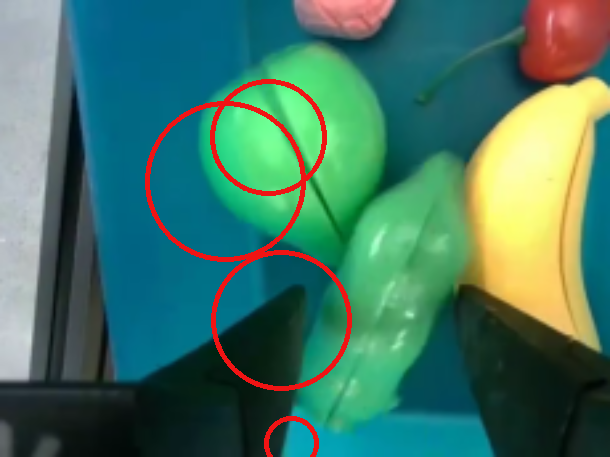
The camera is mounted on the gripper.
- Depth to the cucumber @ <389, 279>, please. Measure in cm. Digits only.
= 9.9
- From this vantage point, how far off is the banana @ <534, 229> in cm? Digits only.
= 9.3
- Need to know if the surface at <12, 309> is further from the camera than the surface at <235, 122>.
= yes
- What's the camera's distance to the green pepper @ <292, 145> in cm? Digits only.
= 9.1
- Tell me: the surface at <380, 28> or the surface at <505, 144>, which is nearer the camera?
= surface at <505, 144>
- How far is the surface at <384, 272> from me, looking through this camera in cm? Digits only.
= 9.9
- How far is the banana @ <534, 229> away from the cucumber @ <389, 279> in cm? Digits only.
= 3.7
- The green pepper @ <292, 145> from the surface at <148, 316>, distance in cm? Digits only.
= 5.2
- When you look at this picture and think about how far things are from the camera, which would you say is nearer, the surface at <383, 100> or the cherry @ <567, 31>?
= cherry @ <567, 31>
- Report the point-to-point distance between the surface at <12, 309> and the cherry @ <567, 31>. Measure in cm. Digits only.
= 151.9
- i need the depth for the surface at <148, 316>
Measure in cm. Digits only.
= 9.9
